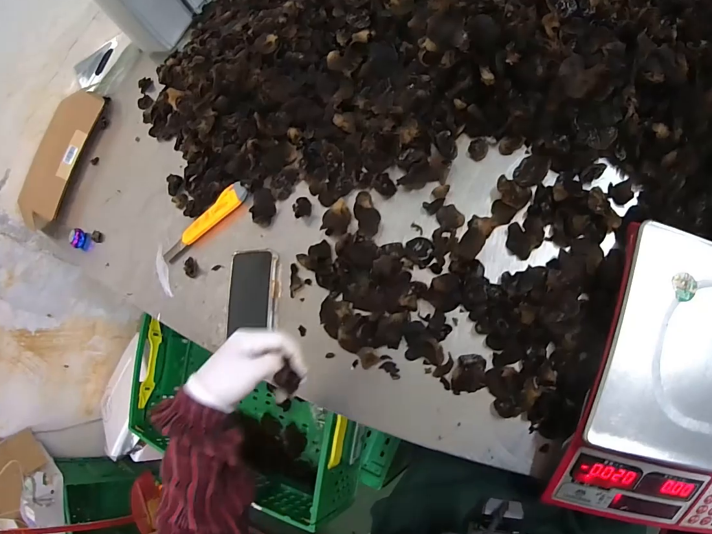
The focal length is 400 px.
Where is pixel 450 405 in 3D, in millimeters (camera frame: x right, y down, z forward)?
(104, 161, 430)

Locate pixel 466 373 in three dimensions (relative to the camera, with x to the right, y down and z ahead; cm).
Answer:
(12.1, 12.1, 42.5)

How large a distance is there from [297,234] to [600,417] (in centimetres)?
44.8

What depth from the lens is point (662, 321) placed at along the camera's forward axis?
27.6 cm

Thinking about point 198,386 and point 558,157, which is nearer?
point 198,386

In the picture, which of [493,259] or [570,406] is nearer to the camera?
[570,406]

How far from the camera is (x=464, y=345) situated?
1.464 feet

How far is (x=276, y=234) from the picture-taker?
58.2cm

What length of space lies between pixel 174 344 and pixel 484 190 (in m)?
0.960

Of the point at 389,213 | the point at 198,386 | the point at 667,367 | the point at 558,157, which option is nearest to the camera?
the point at 667,367

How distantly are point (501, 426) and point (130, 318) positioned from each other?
1679 millimetres

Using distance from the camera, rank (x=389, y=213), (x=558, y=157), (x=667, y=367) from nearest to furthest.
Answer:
(x=667, y=367), (x=558, y=157), (x=389, y=213)

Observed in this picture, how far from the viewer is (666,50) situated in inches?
12.10

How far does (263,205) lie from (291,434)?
0.610 m

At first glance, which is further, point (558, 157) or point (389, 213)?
point (389, 213)

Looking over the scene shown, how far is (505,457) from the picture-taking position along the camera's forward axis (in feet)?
1.290

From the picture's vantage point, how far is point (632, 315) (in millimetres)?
289

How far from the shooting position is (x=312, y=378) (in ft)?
1.663

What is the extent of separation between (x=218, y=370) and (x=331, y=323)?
7.17 inches

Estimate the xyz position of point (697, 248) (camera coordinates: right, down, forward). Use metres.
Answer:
(0.319, -0.016, 0.274)

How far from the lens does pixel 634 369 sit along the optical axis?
276 mm

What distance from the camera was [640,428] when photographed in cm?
25.8

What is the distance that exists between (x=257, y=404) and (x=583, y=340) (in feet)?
2.727
